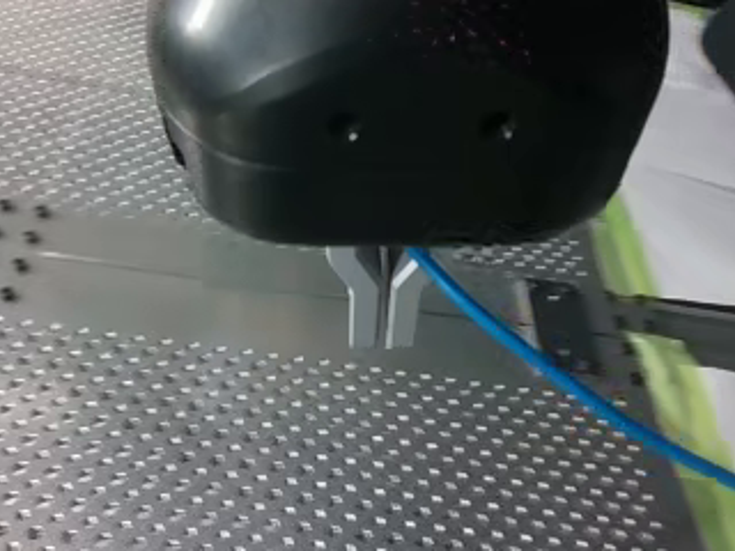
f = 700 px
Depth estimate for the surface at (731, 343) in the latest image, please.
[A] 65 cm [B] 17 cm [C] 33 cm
[A] 65 cm
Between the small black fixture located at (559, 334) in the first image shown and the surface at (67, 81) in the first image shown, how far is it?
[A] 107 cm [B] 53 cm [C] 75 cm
[B] 53 cm
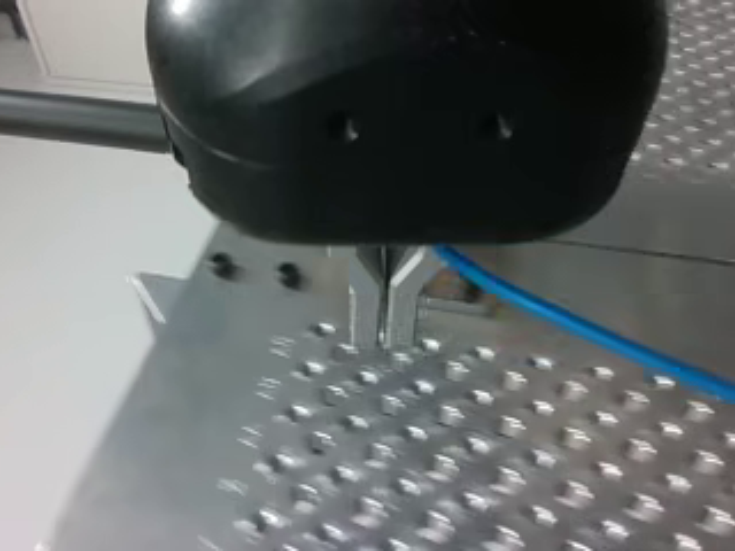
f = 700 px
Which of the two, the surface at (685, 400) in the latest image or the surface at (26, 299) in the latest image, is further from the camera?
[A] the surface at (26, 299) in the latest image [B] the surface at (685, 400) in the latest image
[A] the surface at (26, 299) in the latest image
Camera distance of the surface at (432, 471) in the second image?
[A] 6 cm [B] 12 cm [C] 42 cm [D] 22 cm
[D] 22 cm
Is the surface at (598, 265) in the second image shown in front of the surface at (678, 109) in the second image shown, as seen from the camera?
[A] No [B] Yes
[B] Yes
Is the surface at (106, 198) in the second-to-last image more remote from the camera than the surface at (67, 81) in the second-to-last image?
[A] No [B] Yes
[A] No
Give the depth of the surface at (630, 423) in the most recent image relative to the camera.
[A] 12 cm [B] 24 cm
[B] 24 cm
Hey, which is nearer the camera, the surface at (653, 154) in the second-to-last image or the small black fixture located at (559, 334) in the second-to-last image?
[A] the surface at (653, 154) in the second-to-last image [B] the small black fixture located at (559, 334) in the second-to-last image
[B] the small black fixture located at (559, 334) in the second-to-last image
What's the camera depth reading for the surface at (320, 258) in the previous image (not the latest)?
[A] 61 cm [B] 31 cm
[A] 61 cm
